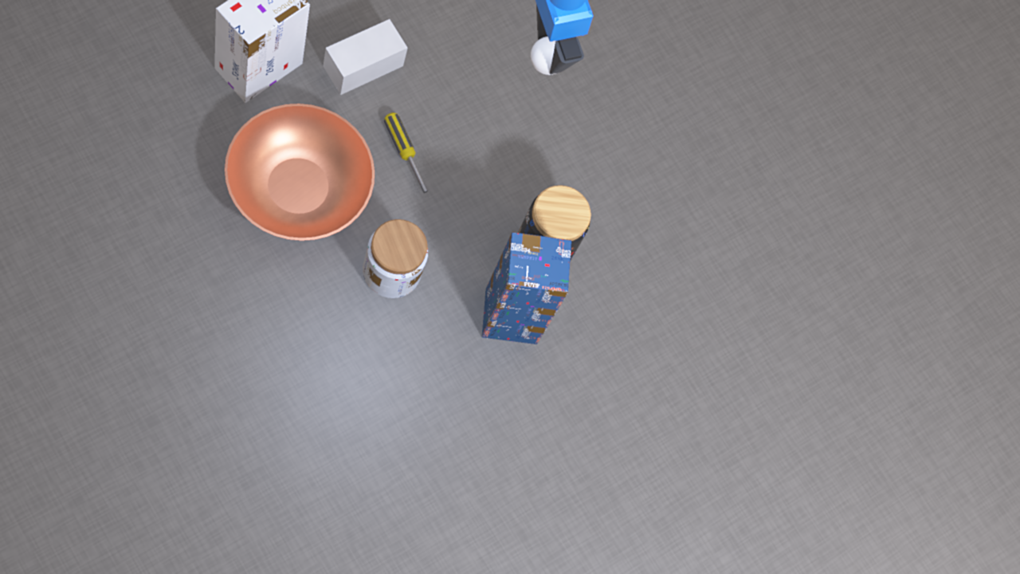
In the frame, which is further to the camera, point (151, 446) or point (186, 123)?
point (186, 123)

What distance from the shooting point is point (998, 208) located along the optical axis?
92.35 inches

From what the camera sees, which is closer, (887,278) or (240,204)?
(240,204)

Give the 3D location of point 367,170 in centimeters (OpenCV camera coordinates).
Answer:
(-18.2, -14.9, 215.7)

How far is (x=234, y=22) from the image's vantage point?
2.06 meters

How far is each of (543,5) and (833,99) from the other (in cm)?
69.7

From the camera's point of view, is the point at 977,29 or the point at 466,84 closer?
the point at 466,84

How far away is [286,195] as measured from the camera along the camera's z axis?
7.099 ft

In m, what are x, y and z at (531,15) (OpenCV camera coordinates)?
(0.030, -0.374, 2.323)

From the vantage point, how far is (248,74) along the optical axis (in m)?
2.13

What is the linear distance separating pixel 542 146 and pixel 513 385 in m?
0.34

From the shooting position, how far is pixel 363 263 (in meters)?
2.13

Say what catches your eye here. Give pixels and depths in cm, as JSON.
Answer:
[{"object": "jar", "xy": [395, 258], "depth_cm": 206.2}, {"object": "bowl", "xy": [300, 171], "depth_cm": 217.8}]

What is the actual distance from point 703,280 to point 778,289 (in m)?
0.10

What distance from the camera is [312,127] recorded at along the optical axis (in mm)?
2181

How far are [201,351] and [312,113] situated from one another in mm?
341

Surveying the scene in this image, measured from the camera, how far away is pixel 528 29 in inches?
91.10

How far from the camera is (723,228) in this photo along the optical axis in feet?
7.42
